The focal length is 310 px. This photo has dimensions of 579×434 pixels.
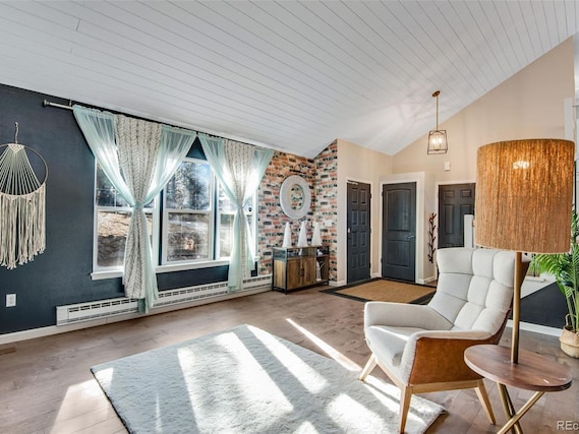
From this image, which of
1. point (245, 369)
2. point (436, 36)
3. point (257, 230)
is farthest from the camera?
point (257, 230)

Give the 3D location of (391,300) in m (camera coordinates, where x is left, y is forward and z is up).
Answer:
(-1.57, 4.76, -1.29)

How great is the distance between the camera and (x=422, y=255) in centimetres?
605

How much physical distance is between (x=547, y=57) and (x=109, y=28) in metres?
6.45

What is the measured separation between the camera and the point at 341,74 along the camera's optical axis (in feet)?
13.3

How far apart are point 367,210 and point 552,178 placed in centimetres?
514

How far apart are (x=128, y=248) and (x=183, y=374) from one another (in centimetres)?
188

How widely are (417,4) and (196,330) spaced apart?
4.30 meters

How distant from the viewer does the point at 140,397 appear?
7.06 ft

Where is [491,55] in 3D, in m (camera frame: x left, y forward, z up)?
(-3.12, 4.72, 2.49)

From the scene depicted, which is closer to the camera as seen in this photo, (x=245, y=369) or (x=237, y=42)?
(x=245, y=369)

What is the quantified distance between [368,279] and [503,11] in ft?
15.5

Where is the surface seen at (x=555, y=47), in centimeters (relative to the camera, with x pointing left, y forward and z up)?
(-439, 504, 281)

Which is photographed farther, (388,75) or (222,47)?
(388,75)

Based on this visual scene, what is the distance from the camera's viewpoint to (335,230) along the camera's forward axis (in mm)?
5688

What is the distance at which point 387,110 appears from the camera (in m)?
5.25

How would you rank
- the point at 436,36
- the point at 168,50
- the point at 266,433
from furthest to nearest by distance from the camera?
1. the point at 436,36
2. the point at 168,50
3. the point at 266,433

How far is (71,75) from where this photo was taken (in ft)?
10.2

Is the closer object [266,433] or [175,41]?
[266,433]

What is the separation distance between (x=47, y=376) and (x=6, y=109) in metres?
2.54

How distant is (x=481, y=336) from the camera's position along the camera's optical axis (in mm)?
1791

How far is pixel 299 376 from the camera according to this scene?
2.44 meters

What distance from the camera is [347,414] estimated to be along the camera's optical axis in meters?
1.96
